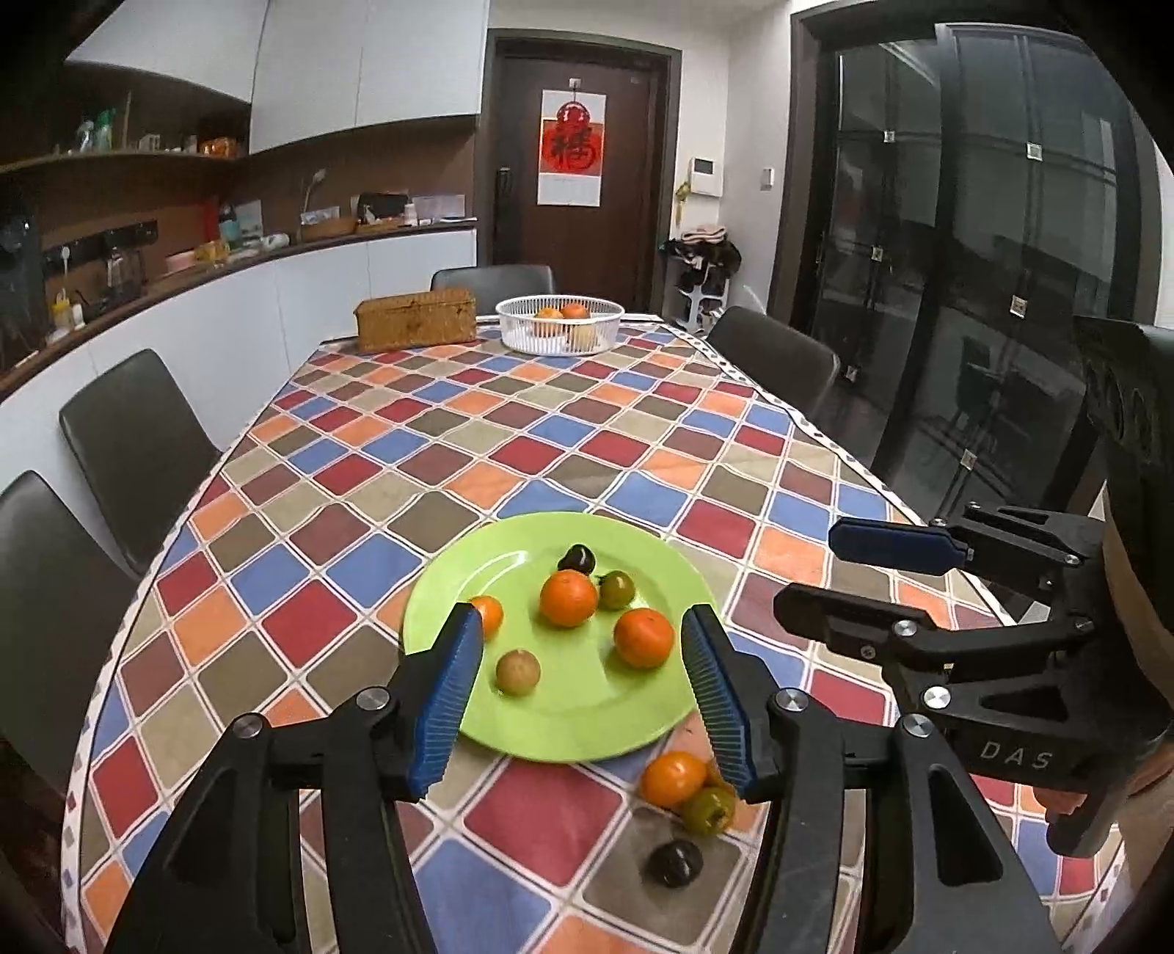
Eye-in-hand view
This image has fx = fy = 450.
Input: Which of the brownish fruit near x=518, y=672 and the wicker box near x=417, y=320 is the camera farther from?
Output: I'd go with the wicker box.
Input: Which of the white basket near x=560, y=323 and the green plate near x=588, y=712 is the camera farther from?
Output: I'd go with the white basket.
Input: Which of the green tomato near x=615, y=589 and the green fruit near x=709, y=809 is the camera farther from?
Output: I'd go with the green tomato.
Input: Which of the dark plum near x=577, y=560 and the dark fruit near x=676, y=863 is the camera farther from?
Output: I'd go with the dark plum.
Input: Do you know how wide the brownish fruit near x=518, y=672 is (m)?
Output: Just about 0.029 metres.
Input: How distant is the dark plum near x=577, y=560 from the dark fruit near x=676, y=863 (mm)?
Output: Roughly 227 millimetres in a straight line.
